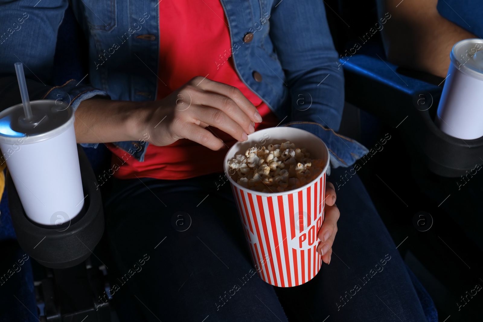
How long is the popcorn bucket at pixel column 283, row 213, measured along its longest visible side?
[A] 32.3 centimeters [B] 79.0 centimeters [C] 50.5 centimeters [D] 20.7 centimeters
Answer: [D] 20.7 centimeters
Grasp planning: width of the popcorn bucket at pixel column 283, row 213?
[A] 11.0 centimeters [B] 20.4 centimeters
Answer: [A] 11.0 centimeters
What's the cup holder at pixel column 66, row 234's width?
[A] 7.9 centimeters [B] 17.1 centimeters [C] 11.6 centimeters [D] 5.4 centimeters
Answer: [C] 11.6 centimeters
